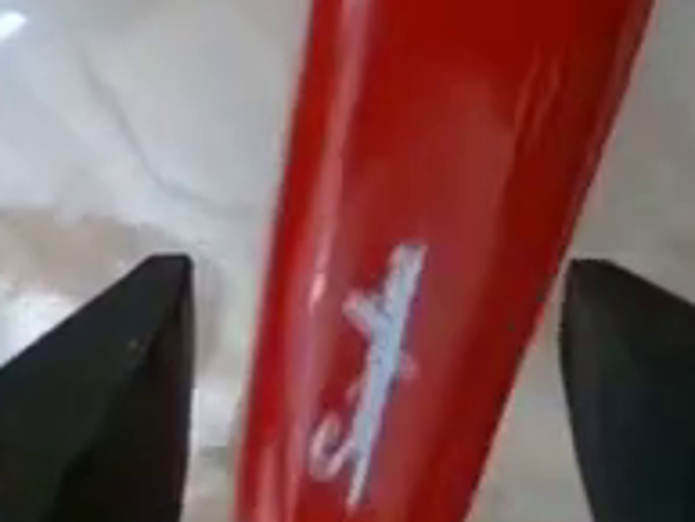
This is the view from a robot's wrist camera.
Question: How far is point (207, 243) from me, looking through this camera? Measure in millimetres.
Answer: Around 207 mm.

Question: Tell me if point (178, 95) is farther away than point (329, 437). Reply YES or NO.
Answer: YES.

Question: Estimate the real-world distance between point (207, 243) and point (171, 343). Measure in millimetres.
Answer: Around 118 mm.

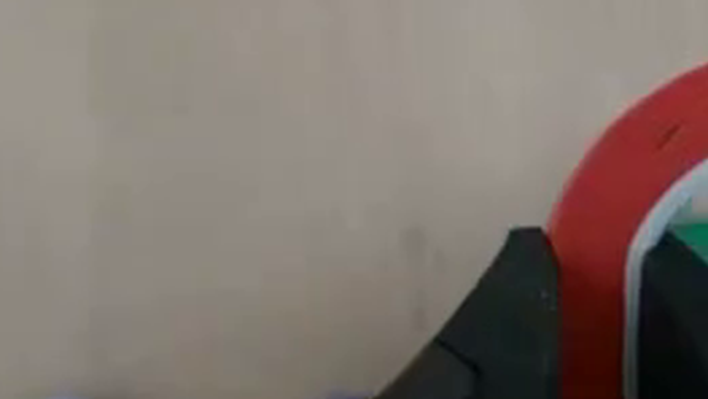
Question: How far is point (580, 25) from me, looking through this camera? Measure in millimetres.
Answer: Around 185 mm.

Question: Estimate the real-world distance between point (165, 200) and point (103, 257). Measure in millimetres.
Answer: Around 17 mm.

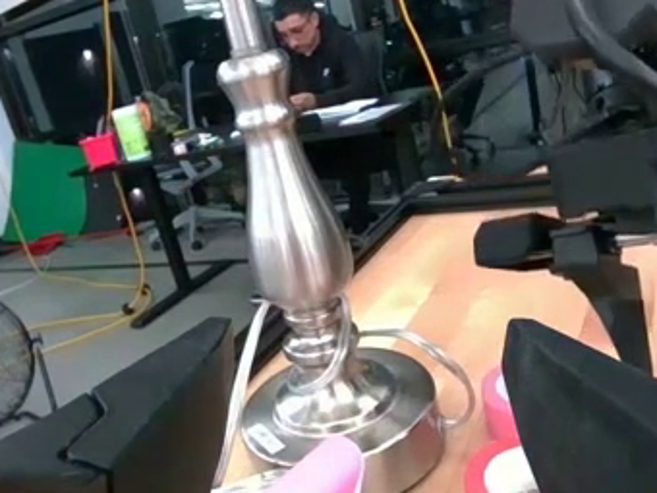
Question: How far is point (159, 124) from me, looking through this camera? Measure in millimetres.
Answer: Around 2595 mm.

Question: Estimate the real-world distance between point (29, 39) and point (132, 285). Measure in millimetres.
Answer: Around 2346 mm.

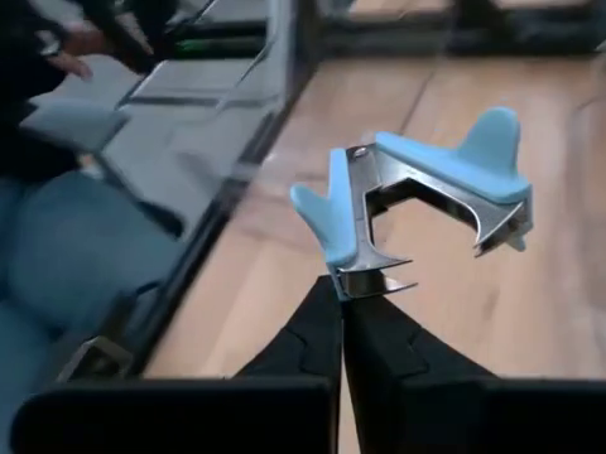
Question: How far is point (312, 20) from me, looking through this camera? Measure in millimetres.
Answer: Around 474 mm.

Question: Estimate the real-world distance between point (575, 266) and point (480, 80). Measure in millimetres.
Answer: Around 226 mm.

